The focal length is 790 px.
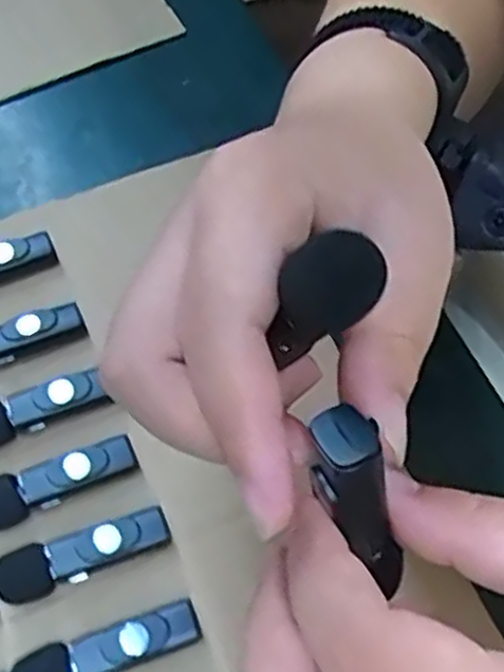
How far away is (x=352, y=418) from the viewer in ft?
0.562

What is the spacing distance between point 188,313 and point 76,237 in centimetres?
22.5

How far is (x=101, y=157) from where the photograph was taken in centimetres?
41.1

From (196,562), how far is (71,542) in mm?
48

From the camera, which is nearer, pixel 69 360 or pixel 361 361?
pixel 361 361

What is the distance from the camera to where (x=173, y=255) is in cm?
18.8

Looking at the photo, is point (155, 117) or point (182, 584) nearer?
point (182, 584)

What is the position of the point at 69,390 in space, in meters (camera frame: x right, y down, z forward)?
(-0.075, 0.022, 0.325)

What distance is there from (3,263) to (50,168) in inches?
2.98

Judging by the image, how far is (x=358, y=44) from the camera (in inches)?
10.98

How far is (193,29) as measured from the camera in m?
0.460

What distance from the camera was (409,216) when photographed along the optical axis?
198 mm

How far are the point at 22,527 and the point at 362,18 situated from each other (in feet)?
0.755

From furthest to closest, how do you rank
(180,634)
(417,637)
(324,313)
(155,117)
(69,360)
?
(155,117) → (69,360) → (180,634) → (324,313) → (417,637)

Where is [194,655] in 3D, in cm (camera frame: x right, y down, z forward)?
(-2.1, 11.5, 29.0)

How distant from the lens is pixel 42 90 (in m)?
0.431

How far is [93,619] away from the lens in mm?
301

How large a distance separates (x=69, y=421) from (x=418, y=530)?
0.187 metres

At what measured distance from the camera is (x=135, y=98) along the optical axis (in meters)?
0.429

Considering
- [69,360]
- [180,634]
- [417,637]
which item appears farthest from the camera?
[69,360]

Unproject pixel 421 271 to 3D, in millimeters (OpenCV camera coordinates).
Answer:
(42, -16, 198)

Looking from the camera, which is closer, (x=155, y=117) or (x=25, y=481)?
(x=25, y=481)

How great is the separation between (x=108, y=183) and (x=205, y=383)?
0.258 m
